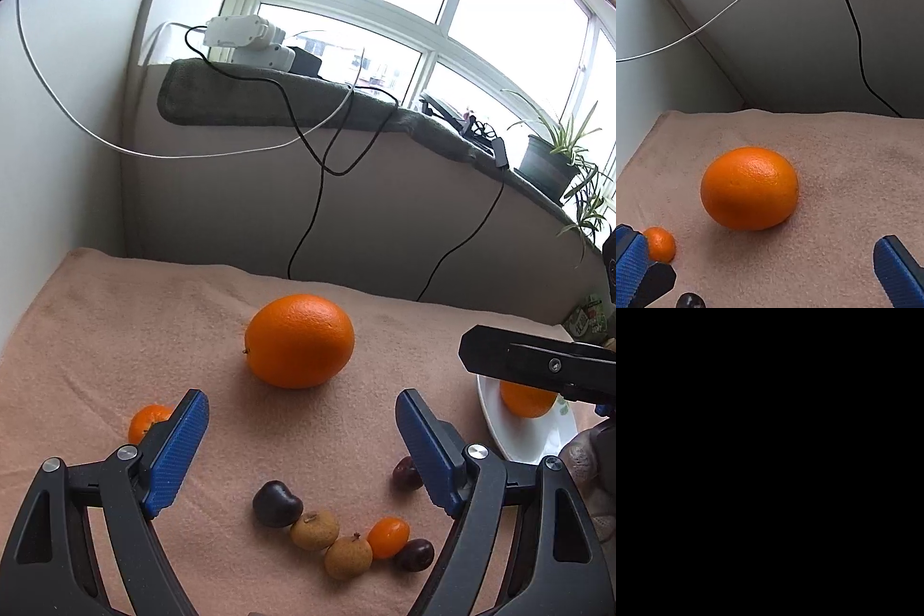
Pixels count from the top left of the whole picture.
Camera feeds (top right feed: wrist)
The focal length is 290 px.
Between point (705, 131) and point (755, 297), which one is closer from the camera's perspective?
point (755, 297)

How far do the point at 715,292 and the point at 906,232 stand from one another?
0.151 meters

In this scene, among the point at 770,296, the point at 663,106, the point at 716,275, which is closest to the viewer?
the point at 770,296

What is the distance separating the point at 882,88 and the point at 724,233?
0.904ft

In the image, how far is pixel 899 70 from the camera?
12.90 inches

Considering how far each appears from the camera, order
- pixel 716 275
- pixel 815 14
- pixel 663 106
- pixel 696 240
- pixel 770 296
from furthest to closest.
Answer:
pixel 663 106 > pixel 815 14 > pixel 696 240 > pixel 716 275 > pixel 770 296

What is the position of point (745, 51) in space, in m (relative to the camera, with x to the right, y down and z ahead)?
(-0.037, -0.160, 0.432)

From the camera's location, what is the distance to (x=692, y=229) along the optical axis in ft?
0.850

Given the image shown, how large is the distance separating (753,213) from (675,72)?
0.317 metres

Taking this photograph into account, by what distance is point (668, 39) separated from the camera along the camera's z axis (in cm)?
40.8

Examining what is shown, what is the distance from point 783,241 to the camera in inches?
8.29

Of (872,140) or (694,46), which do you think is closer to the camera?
(872,140)

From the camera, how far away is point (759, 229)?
212 mm

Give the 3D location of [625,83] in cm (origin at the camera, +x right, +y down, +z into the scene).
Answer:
(-20.0, -9.9, 35.9)

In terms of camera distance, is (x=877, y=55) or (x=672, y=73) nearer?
(x=877, y=55)

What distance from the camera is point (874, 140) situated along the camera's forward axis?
0.223 meters

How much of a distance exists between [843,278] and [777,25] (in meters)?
0.314

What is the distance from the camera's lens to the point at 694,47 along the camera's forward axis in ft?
1.487

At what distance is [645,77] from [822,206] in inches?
12.49

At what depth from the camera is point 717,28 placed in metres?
0.415

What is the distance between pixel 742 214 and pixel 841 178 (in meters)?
0.080

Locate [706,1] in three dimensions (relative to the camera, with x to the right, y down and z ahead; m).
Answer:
(-0.090, -0.221, 0.371)

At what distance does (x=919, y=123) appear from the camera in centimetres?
21.4
